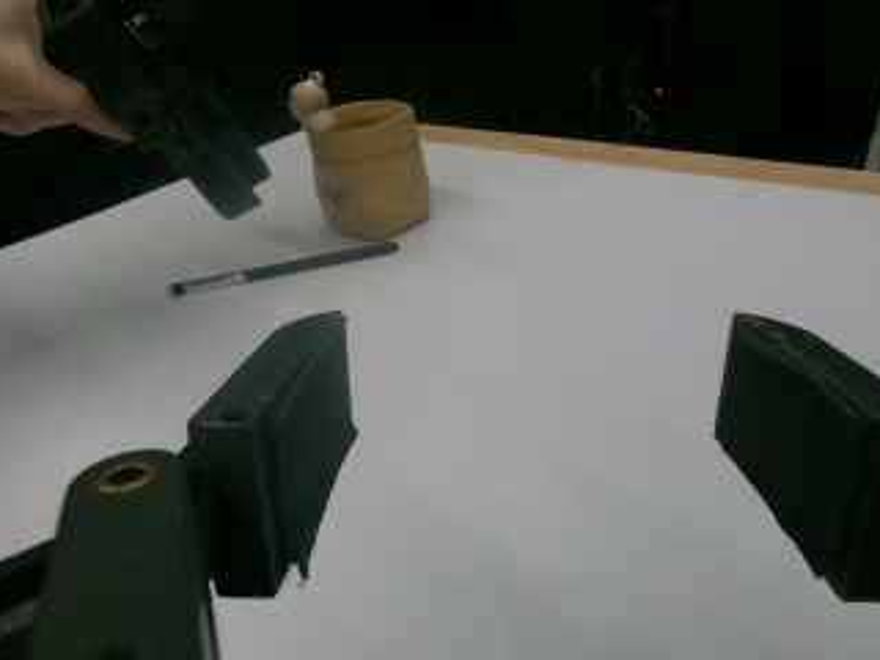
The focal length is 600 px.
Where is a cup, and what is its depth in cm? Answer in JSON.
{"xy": [372, 185], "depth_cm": 39.1}
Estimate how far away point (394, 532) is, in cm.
21.2
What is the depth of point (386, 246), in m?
0.394
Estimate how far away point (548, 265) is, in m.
0.355
